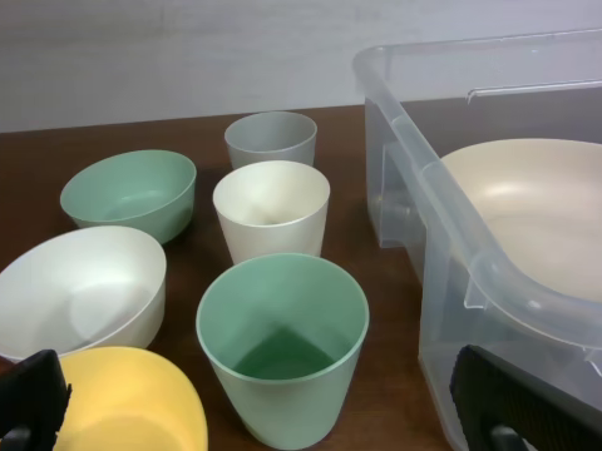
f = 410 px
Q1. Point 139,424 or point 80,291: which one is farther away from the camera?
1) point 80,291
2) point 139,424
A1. 1) point 80,291

